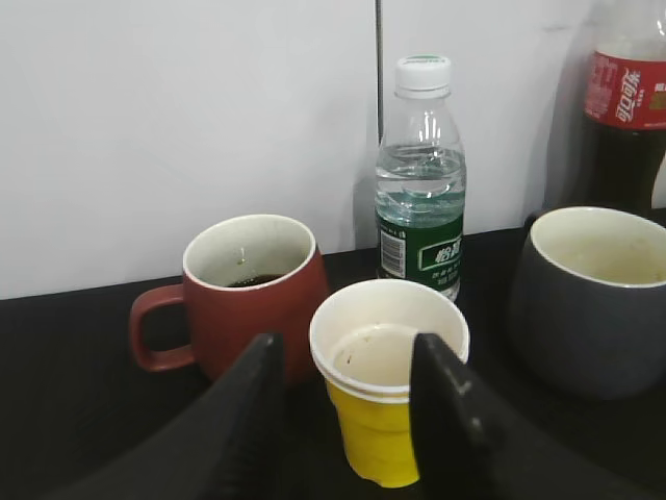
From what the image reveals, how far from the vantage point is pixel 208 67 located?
1.135ft

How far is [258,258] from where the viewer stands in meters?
0.325

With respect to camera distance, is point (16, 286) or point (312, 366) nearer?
point (312, 366)

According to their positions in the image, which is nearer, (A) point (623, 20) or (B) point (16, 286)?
(A) point (623, 20)

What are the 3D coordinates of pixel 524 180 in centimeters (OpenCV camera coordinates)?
(15.9, -4.3, 42.6)

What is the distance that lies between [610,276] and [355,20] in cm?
22.9

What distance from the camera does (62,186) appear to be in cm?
37.5

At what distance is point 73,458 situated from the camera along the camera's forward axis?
277mm

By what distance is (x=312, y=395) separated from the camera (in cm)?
30.2

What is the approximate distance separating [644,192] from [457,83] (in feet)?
0.507

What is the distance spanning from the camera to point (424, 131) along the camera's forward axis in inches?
11.89

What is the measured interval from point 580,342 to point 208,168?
270 millimetres

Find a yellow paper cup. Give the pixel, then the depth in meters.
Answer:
[387,417], 0.216 meters

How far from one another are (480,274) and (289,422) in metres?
0.186

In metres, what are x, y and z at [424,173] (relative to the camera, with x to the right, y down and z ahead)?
(0.055, -0.036, 0.307)

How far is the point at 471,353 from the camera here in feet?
1.053

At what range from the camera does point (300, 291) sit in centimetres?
28.3
